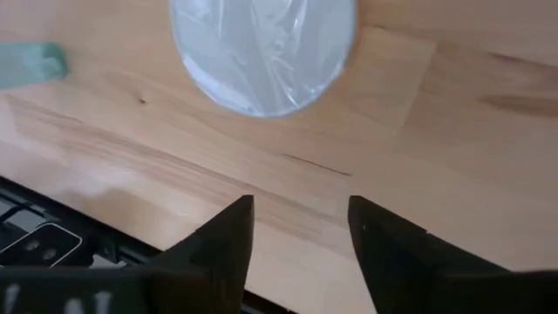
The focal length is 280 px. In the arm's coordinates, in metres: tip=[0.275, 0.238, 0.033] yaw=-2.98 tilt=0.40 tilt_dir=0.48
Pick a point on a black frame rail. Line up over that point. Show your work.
Black frame rail: at (76, 220)
Spot straight below the gripper: (325, 160)
Error right in the image: about -0.206 m
Error up in the image: about -0.094 m
Image right, in the arm's axes = (cos(yaw), sin(yaw)) = (cos(-2.98), sin(-2.98)) = (-0.987, -0.161)
Image up, in the arm's axes = (-sin(yaw), cos(yaw)) = (0.161, -0.987)
Move = error right * image right + error up * image up = -0.206 * (-0.987, -0.161) + (-0.094) * (0.161, -0.987) = (0.188, 0.126) m
Goal = tip + move = (0.275, 0.238) + (0.188, 0.126) = (0.463, 0.364) m
Distance to move = sqrt(0.188^2 + 0.126^2) = 0.226 m
Lined up before moving (within 0.02 m)? 0.226 >= 0.02, so no
